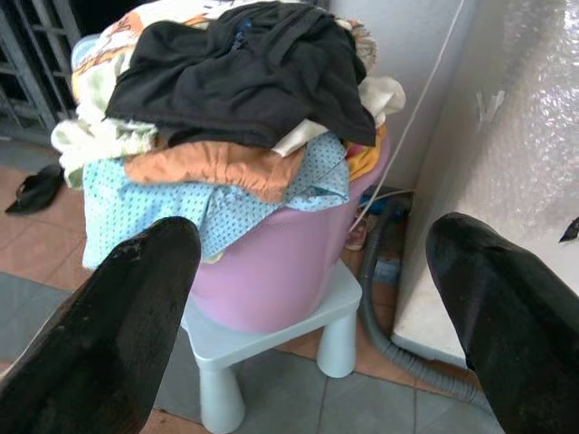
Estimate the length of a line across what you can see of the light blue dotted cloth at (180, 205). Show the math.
True span ≈ 24.3 cm
Edges: (86, 217), (348, 185)
Apparent span = √((348 - 86)² + (217 - 185)²) = 264 px
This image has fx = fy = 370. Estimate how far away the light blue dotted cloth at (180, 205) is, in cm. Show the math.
Depth = focal length · true span / apparent span = 370 · 24.3 / 264 = 34.1 cm
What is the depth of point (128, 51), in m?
0.36
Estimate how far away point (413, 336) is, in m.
0.81
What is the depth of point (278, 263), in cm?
42.0
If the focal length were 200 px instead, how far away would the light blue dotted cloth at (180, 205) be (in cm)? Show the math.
Depth = focal length · true span / apparent span = 200 · 24.3 / 264 = 18.4 cm
